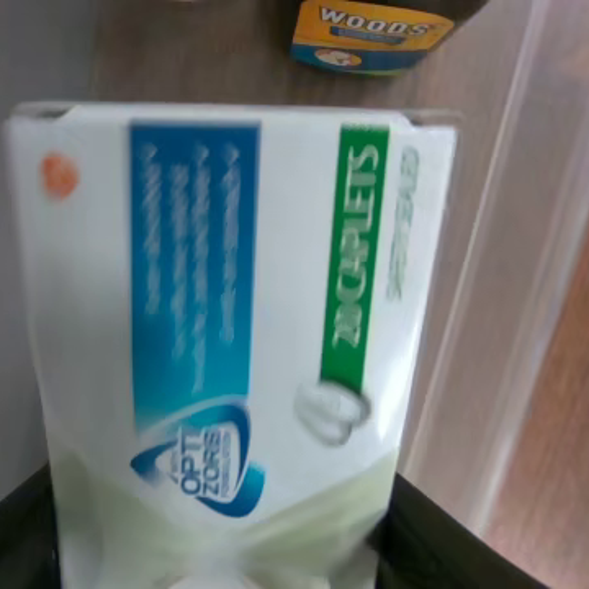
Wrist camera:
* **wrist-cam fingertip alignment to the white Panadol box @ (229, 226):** Right by 0.2 cm, then up by 5.2 cm.
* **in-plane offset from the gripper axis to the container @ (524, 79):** Right by 10.1 cm, then up by 6.0 cm.
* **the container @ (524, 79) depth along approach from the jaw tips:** 11.7 cm.
